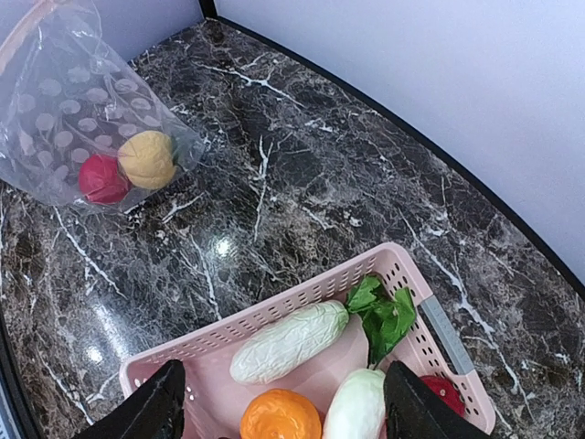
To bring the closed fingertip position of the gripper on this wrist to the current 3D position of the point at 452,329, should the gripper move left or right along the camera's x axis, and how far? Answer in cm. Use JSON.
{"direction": "right", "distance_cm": 14.6}

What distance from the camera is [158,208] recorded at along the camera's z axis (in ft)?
1.381

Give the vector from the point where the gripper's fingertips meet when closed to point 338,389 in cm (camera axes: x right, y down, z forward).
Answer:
(5.2, 10.9, 17.4)

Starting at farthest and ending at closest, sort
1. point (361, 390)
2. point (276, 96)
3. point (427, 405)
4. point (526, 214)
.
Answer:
point (276, 96), point (526, 214), point (361, 390), point (427, 405)

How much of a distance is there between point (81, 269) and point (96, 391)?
17.7cm

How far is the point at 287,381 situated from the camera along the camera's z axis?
0.303m

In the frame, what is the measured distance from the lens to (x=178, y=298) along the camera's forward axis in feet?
1.179

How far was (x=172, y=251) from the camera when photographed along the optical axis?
38.9 cm

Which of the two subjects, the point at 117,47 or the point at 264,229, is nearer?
the point at 264,229

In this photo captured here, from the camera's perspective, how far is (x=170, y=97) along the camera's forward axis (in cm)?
53.4

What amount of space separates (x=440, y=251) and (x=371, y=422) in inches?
8.60

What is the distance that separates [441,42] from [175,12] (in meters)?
0.660

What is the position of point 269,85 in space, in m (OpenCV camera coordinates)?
(-0.026, -0.235, 0.514)

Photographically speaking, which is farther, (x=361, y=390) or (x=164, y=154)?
(x=164, y=154)

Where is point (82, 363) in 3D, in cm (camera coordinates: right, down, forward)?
(-26.7, 19.0, 32.7)

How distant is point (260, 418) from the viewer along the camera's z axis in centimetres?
24.3

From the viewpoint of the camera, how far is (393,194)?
1.294 feet

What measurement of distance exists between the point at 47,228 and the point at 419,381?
570mm

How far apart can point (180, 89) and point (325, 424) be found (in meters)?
0.579

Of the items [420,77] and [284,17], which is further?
[284,17]

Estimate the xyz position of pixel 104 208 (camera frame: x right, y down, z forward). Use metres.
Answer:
(-0.265, -0.017, 0.412)

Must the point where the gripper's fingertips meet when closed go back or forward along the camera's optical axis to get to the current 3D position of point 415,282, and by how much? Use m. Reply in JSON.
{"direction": "forward", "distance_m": 0.166}

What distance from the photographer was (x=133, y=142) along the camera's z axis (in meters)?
0.352

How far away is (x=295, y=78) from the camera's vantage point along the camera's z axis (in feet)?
1.696

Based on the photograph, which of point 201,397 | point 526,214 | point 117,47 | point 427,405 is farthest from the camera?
point 117,47

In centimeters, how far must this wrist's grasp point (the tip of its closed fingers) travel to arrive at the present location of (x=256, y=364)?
20.1

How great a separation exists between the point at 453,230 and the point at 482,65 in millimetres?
212
